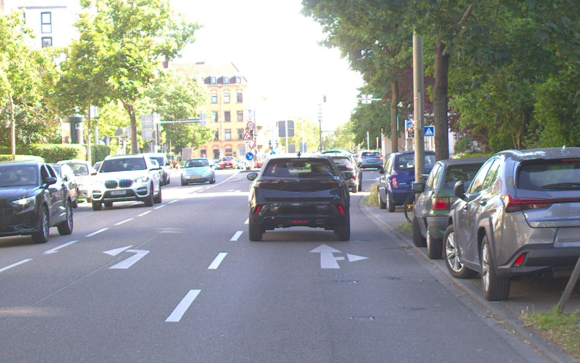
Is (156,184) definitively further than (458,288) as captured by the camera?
Yes

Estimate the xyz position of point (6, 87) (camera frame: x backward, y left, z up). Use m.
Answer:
(-38.28, 7.74, 2.54)

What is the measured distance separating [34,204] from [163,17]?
41586 mm

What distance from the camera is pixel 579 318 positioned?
484 inches

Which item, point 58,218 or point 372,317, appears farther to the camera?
point 58,218

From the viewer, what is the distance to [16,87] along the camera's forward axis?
3850 cm

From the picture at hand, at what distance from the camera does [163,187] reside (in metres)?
43.1

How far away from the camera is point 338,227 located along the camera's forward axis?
23760 mm

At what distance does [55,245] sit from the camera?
25135 millimetres

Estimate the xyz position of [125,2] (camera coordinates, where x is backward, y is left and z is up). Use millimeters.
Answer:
(-68529, 8049, 8708)

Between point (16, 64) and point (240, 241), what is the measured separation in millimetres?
16403

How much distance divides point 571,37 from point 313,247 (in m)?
5.28

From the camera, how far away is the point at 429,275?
58.0ft

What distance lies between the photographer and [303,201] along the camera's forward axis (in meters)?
23.4

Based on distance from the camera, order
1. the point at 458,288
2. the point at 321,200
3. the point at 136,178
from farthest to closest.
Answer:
the point at 136,178
the point at 321,200
the point at 458,288

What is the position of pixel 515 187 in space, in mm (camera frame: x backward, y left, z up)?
(-13595, -2203, -62)

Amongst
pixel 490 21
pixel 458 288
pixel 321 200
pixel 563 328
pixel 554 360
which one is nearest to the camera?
pixel 554 360

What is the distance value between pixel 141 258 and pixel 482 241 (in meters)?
6.84

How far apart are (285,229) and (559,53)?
5850mm

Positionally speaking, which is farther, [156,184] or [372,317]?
[156,184]

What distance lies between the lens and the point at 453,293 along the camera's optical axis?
15.4 m

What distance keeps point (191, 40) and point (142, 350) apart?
188ft

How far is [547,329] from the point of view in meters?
11.8
